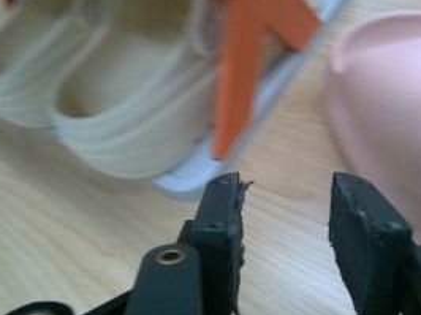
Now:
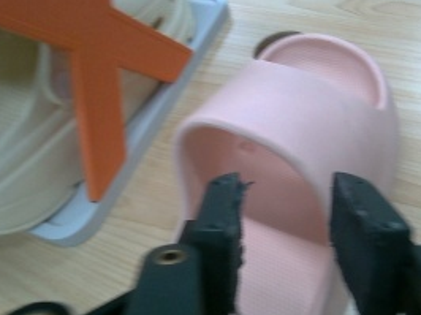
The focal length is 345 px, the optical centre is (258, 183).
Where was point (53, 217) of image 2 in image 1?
[174, 169]
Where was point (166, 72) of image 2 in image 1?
[297, 39]
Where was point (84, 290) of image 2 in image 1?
hidden
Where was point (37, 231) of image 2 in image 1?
[157, 181]
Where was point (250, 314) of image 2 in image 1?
hidden
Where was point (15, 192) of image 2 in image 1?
[150, 137]
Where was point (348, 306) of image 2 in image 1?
out of view
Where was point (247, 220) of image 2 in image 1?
hidden
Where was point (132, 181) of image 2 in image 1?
[251, 145]
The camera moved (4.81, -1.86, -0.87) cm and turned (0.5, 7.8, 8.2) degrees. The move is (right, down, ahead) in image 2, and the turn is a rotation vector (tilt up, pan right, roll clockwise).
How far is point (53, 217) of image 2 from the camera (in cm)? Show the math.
In image 1: (174, 169)
Lens distortion: small
Corrected for the turn = (174, 169) rotated by (-0.5, -7.8, -8.2) degrees = (121, 188)
Parallax in x = 121 - 53 = 68 px
Pixels from centre = 121 - 258 = -137 px
Depth = (focal length × move right - pixels from centre × move ahead) / parallax = (345 × 4.81 - (-137) × (-0.87)) / 68 = (1659.45 - 119.19) / 68 = 1540.26 / 68 = 22.7 cm
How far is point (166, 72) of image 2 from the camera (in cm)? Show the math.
In image 1: (297, 39)
Lens distortion: small
Corrected for the turn = (297, 39) rotated by (-0.5, -7.8, -8.2) degrees = (229, 42)
Parallax in x = 229 - 166 = 63 px
Pixels from centre = 229 - 258 = -29 px
Depth = (focal length × move right - pixels from centre × move ahead) / parallax = (345 × 4.81 - (-29) × (-0.87)) / 63 = (1659.45 - 25.23) / 63 = 1634.22 / 63 = 25.9 cm
